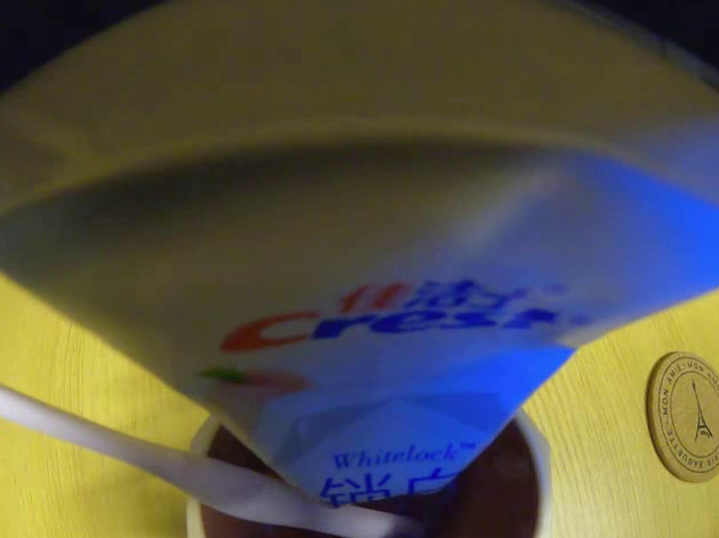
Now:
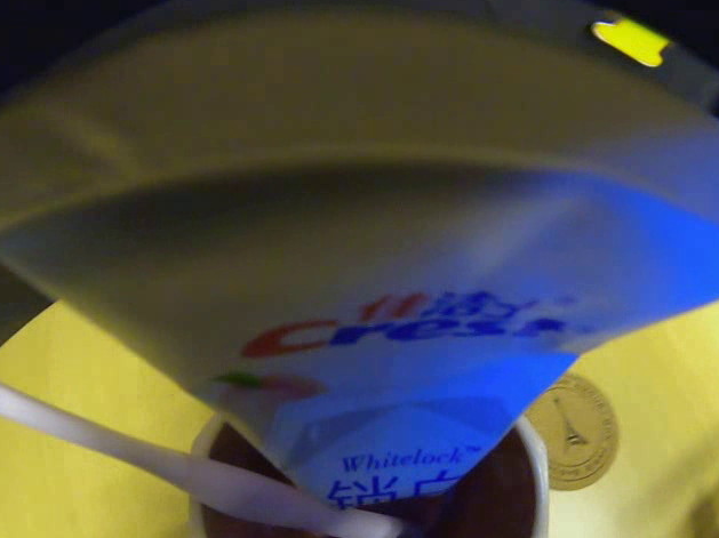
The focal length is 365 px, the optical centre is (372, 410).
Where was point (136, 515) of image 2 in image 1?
[168, 426]
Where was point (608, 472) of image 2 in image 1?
[718, 472]
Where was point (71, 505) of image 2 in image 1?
[77, 402]
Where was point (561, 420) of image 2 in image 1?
[694, 407]
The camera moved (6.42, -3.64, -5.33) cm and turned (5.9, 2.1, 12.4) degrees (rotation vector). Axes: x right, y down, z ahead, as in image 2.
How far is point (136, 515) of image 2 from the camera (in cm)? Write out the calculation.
Match in image 1: (168, 426)
Lens distortion: too large to triangulate
Depth by eye ~ 20.9 cm
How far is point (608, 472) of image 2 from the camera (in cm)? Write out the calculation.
Match in image 1: (718, 472)
Lens distortion: too large to triangulate
Depth by eye ~ 21.5 cm
